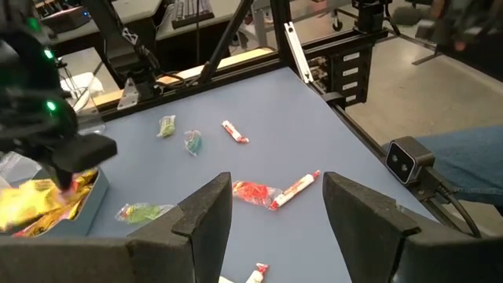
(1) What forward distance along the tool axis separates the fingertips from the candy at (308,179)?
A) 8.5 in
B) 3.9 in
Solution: A
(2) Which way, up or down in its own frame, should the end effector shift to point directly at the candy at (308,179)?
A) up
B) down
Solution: B
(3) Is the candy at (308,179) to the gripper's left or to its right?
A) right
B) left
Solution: A
